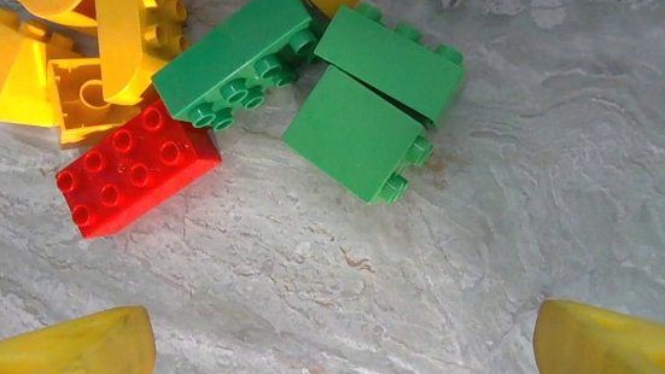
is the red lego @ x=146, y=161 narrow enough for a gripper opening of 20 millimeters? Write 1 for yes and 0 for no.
0

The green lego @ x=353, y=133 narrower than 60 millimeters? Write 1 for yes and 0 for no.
1

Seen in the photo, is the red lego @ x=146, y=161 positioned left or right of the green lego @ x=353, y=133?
Left.

